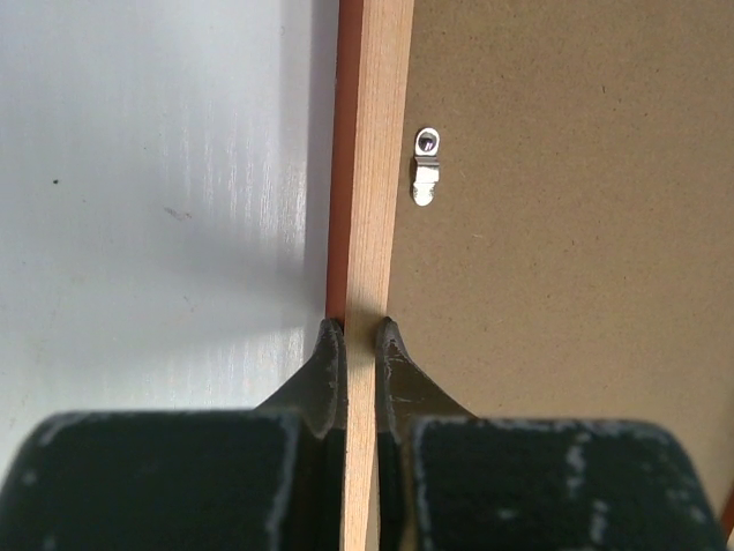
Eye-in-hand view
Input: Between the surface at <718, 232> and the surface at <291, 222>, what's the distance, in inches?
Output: 8.8
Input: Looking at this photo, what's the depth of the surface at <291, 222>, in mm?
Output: 141
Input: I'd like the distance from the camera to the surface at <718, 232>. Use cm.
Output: 22.9
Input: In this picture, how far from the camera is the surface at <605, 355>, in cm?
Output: 22.7
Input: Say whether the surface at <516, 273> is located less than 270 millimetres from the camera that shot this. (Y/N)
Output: Y
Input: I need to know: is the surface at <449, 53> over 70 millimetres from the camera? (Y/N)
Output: Y
